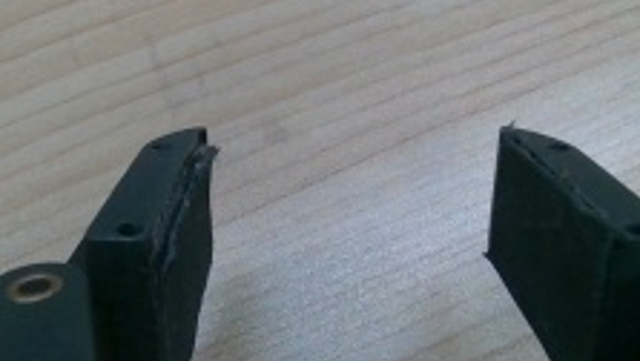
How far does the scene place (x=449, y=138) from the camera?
14.6 cm

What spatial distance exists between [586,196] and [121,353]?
6.0cm

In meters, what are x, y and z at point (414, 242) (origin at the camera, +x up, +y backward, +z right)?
(-0.013, -0.135, 0.020)

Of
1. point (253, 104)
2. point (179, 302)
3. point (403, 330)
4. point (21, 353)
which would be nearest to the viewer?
point (21, 353)

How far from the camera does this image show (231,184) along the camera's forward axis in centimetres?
14.0

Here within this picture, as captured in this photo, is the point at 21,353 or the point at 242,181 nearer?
the point at 21,353

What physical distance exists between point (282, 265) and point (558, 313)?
0.200 feet

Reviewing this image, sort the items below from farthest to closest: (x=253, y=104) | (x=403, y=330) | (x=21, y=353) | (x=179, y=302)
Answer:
(x=253, y=104) > (x=403, y=330) > (x=179, y=302) > (x=21, y=353)

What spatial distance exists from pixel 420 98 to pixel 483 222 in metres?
0.034

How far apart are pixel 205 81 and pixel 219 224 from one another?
0.126 feet

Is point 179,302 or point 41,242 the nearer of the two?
point 179,302

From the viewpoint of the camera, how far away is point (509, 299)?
0.428 feet

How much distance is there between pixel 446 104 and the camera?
0.494 ft

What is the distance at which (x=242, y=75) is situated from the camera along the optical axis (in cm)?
15.3

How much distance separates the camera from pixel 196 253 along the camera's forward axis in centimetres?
9.0

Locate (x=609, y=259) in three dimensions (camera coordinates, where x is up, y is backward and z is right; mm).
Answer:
(-9, -73, 33)

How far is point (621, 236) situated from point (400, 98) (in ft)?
0.276

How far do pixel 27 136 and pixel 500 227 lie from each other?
108mm

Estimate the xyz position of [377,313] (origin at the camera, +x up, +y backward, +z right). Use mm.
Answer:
(-27, -128, 11)

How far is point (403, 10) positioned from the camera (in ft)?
0.537

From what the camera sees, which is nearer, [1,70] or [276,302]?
[276,302]

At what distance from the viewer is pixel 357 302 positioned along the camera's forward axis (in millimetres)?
129

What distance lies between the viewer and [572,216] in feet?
0.264
